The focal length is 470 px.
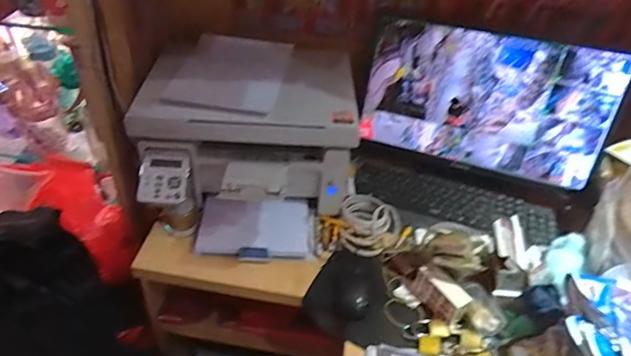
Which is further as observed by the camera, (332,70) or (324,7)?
(324,7)

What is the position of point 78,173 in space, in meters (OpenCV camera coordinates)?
(-0.518, -0.009, 0.992)

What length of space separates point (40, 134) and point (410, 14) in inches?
34.51

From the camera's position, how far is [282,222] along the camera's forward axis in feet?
3.007

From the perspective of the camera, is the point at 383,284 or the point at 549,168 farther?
the point at 549,168

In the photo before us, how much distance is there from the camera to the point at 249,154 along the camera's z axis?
860 mm

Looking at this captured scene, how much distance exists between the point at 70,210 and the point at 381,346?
2.314ft

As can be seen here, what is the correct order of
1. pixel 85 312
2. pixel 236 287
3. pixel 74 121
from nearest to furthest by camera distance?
pixel 236 287
pixel 85 312
pixel 74 121

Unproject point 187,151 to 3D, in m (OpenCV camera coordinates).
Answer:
(-0.233, -0.048, 0.841)

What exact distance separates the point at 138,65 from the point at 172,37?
3.84 inches

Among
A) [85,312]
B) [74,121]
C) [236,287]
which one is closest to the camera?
[236,287]

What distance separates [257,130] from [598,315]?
0.561 m

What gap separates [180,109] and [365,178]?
444mm

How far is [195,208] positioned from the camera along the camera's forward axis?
0.919 meters

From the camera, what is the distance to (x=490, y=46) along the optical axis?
94.4cm

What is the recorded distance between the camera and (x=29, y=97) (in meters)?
1.007

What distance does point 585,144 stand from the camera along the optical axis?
3.157ft

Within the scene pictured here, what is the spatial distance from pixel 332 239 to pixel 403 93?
359mm

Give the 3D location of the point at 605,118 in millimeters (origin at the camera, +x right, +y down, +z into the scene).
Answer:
(555, -114, 934)

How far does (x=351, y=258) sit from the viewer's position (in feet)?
2.891

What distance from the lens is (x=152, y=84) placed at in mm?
830

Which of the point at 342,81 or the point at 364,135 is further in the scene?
the point at 364,135

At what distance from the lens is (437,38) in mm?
971
